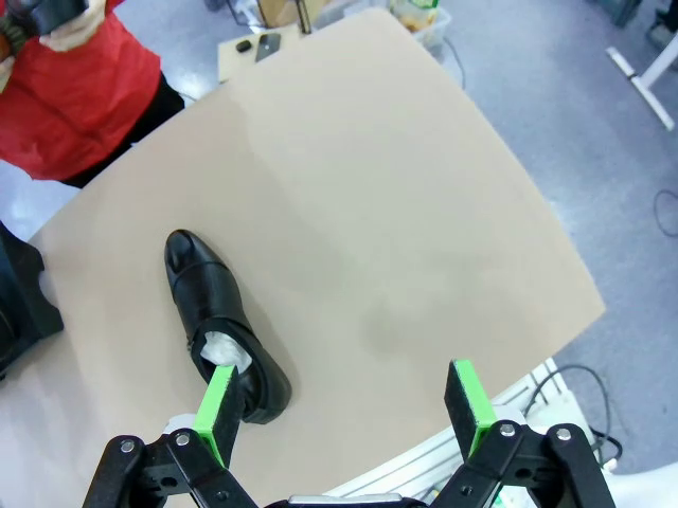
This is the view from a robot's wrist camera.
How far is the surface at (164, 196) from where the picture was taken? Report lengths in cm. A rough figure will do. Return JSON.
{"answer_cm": 53}
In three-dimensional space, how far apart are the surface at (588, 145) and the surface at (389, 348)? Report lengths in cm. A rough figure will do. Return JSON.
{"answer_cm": 148}
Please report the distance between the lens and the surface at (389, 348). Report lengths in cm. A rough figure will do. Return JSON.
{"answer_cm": 47}
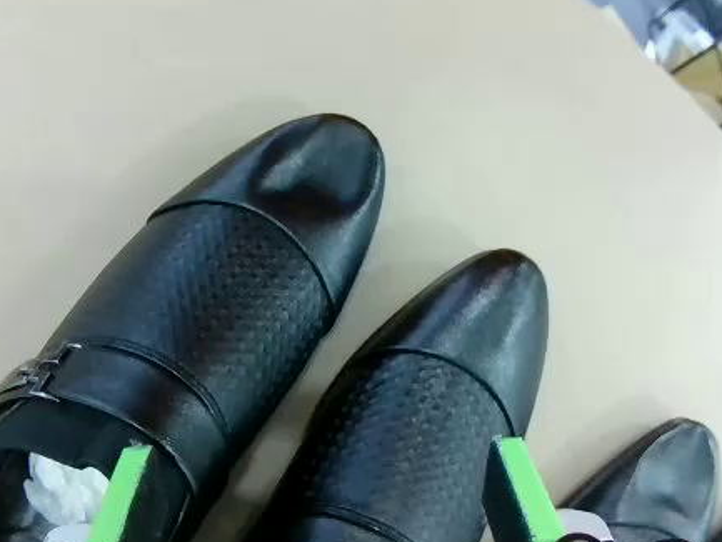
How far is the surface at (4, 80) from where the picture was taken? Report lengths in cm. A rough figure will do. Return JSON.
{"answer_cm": 25}
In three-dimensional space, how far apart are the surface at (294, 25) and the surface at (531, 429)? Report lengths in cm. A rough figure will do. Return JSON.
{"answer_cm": 23}
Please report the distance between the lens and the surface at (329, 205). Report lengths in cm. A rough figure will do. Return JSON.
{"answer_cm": 24}
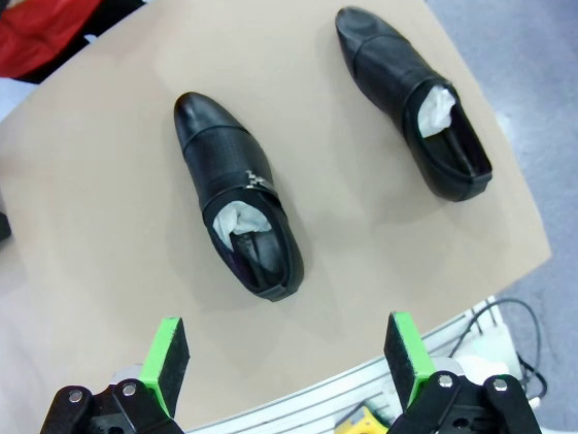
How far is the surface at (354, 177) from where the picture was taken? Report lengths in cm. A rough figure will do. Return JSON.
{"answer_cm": 45}
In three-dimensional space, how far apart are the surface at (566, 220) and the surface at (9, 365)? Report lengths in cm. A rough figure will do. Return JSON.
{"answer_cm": 182}
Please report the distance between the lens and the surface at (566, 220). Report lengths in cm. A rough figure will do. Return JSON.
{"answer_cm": 124}
